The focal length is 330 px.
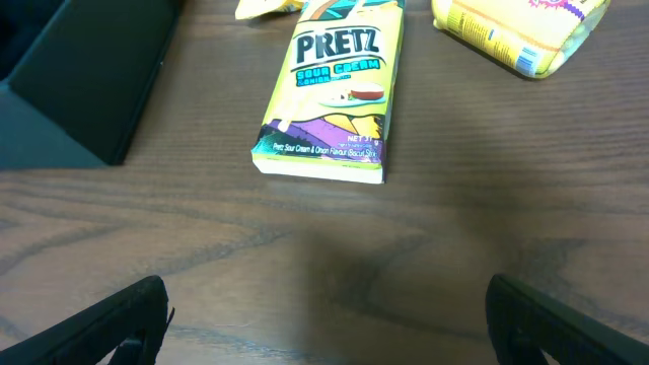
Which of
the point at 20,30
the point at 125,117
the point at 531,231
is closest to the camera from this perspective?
the point at 531,231

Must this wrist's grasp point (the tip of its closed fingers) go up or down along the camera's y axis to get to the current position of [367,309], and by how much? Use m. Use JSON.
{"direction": "down", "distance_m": 0.031}

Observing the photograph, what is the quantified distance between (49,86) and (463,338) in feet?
0.842

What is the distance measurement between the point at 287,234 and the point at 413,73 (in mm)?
145

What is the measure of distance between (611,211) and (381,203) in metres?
0.121

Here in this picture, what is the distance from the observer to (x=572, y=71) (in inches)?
8.61

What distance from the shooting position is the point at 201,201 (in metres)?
0.211

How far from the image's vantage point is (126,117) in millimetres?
240

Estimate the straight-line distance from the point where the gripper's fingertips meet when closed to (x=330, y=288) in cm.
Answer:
8.3

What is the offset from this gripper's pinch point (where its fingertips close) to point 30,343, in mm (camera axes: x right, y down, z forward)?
(-53, -5, -35)

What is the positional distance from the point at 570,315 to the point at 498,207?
0.122 metres

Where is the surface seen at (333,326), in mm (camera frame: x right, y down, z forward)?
(6, 74, 166)

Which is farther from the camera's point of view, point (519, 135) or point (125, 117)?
point (125, 117)

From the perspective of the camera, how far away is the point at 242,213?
0.664ft

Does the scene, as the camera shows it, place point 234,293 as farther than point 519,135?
No

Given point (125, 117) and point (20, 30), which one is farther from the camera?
point (20, 30)

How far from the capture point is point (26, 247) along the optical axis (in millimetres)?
212

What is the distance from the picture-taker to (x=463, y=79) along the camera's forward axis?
0.228m

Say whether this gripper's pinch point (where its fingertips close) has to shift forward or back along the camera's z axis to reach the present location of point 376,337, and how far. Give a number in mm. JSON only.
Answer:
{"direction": "forward", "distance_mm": 66}

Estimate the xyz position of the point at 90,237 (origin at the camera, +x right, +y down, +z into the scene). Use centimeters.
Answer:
(-14.8, 3.6, 20.9)

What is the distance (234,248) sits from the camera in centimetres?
19.2

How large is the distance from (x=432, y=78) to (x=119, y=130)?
0.226m

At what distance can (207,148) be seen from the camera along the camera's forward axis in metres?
0.230

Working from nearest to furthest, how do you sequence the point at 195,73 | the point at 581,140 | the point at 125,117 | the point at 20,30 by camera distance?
the point at 581,140 < the point at 125,117 < the point at 195,73 < the point at 20,30

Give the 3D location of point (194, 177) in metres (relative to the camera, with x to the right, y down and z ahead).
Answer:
(-0.085, -0.002, 0.220)

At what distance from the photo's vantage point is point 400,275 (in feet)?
0.568

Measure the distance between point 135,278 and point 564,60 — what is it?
29.9 centimetres
